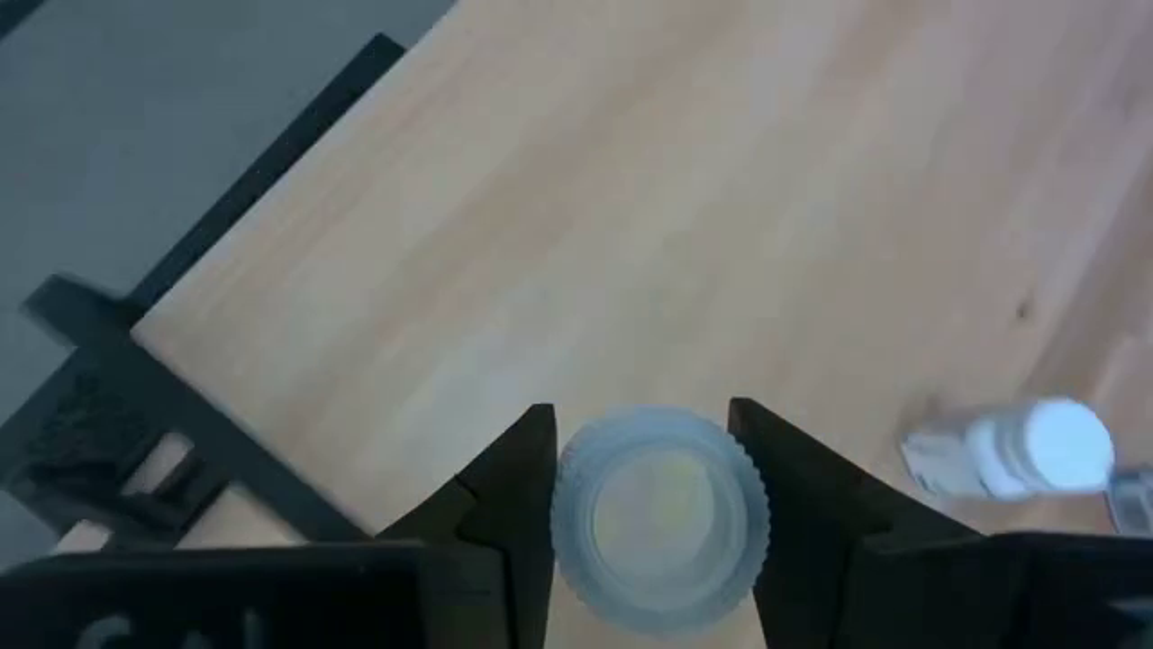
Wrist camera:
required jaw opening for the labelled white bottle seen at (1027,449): 4 cm.
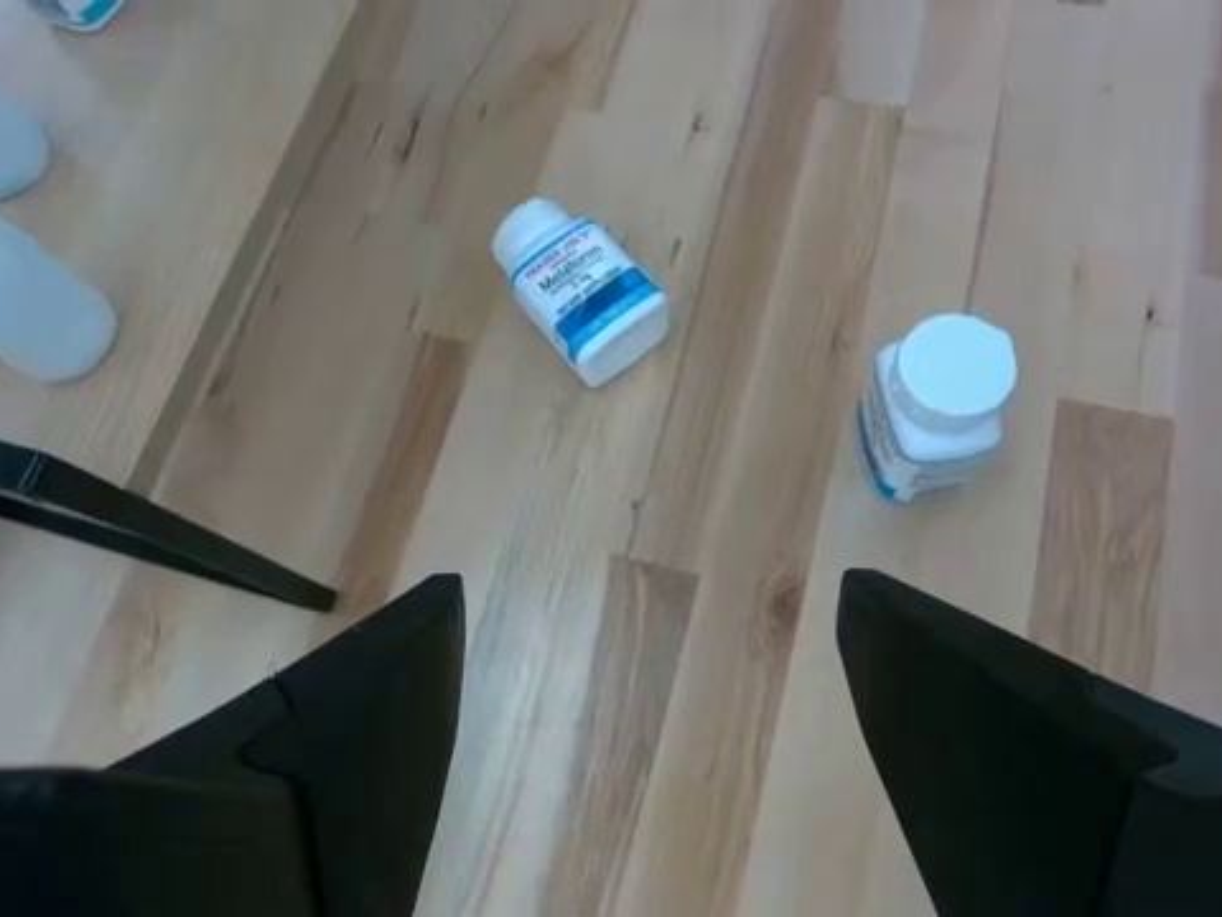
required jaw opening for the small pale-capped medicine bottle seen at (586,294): 5 cm.
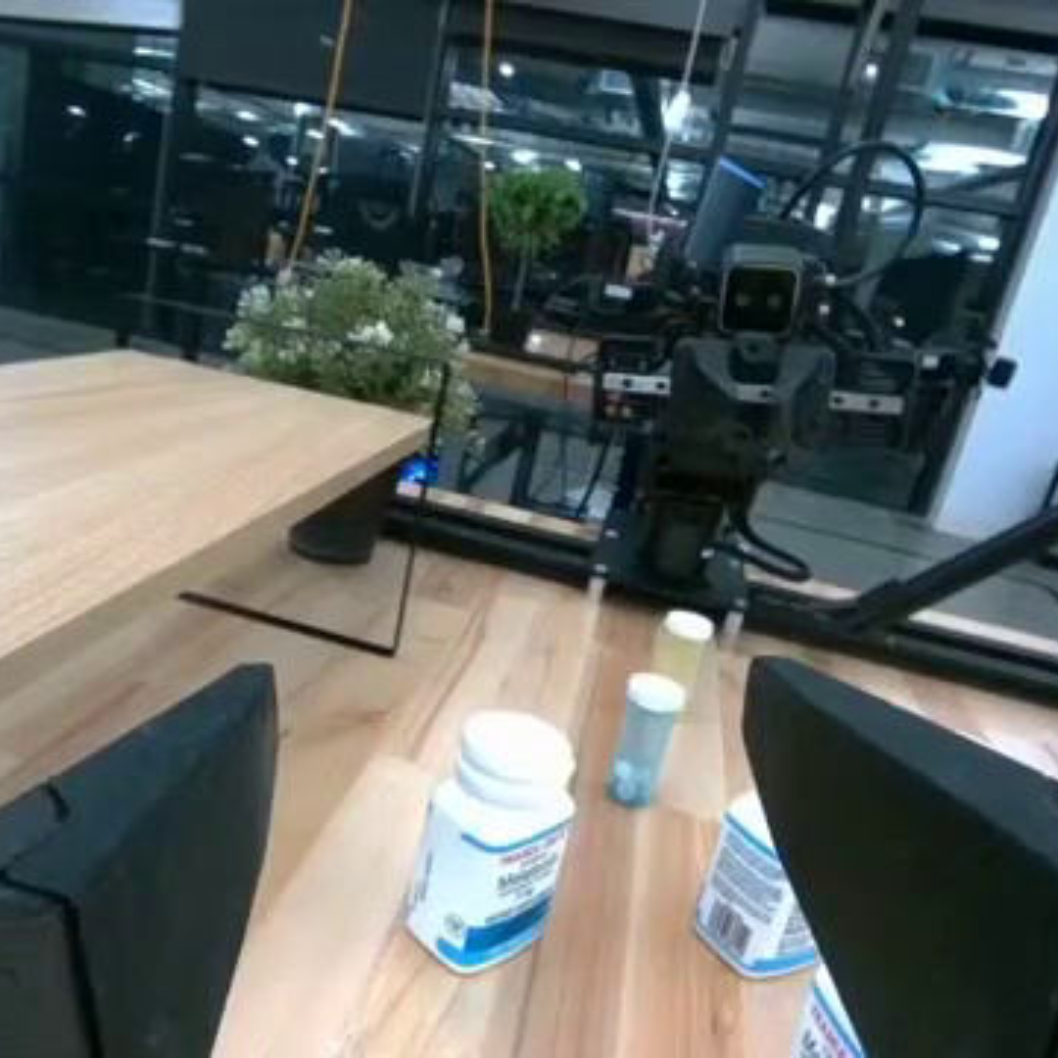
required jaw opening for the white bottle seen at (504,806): 5 cm.
